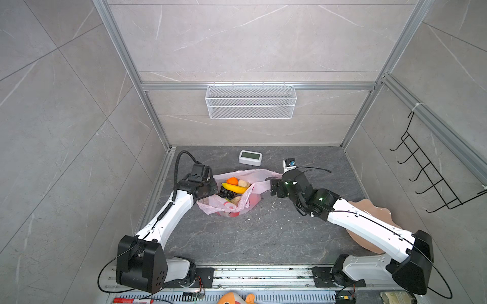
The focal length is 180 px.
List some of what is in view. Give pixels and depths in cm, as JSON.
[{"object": "white digital clock", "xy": [249, 158], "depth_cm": 110.7}, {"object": "white wire mesh basket", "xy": [221, 105], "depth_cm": 89.9}, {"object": "black wire hook rack", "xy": [408, 145], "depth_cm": 78.4}]
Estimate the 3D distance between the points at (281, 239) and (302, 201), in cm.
38.2
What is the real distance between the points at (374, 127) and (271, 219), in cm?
74.4
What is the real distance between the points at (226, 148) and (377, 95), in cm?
89.7
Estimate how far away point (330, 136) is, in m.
1.215
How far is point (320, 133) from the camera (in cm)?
119.3
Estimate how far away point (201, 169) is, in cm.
65.6
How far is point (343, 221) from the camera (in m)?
0.490
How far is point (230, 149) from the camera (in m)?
1.218
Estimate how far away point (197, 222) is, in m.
0.904
